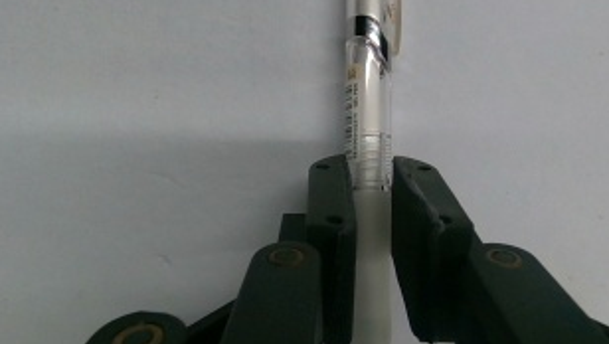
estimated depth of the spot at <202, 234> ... 107 mm.
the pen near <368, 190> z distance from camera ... 95 mm.
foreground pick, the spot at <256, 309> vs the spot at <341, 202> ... The spot at <256, 309>.
